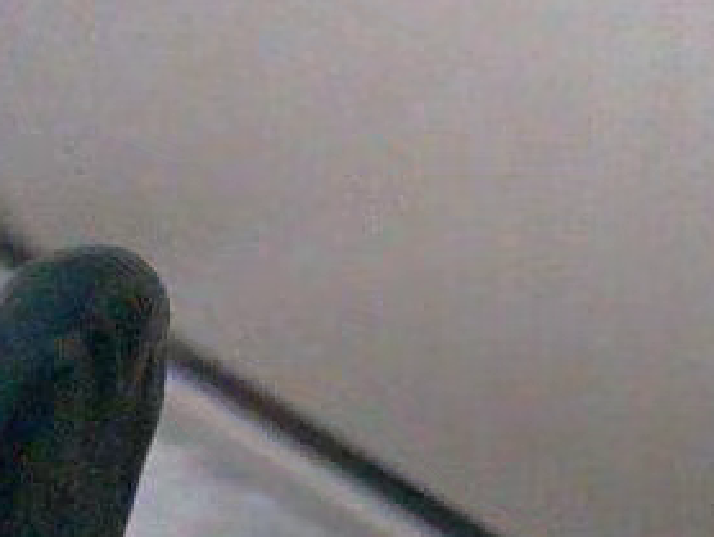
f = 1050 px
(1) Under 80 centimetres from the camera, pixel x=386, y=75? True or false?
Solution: True.
